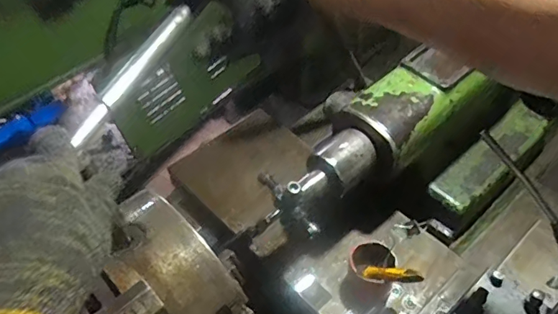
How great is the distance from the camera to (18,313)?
244 mm

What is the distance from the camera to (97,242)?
0.990 feet

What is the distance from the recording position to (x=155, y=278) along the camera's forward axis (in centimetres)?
41.0

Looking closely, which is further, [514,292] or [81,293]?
[514,292]

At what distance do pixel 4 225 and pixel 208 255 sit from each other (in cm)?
19.1

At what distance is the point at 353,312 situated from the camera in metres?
0.625

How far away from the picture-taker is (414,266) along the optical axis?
67.1cm

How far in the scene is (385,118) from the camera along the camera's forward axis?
0.628 meters

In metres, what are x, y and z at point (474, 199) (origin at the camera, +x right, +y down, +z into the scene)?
(0.286, 0.062, 0.694)

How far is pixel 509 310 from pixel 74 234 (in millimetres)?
396

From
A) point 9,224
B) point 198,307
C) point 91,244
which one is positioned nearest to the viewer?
point 9,224

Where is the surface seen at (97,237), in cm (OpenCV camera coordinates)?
(-11.6, 5.2, 30.2)

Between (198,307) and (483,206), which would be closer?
(198,307)

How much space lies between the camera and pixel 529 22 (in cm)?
29.5

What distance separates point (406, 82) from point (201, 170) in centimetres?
38.5

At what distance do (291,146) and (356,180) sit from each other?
23.8cm

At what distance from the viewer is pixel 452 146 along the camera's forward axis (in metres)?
0.694

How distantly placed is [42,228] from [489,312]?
39.2cm

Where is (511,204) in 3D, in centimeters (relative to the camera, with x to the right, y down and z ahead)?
(33.5, 6.9, 68.4)

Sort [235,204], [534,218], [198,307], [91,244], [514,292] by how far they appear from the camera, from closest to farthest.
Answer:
[91,244] → [198,307] → [514,292] → [534,218] → [235,204]

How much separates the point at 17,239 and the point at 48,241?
16mm

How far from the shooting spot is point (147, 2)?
1.356 metres

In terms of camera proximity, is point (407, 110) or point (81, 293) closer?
point (81, 293)
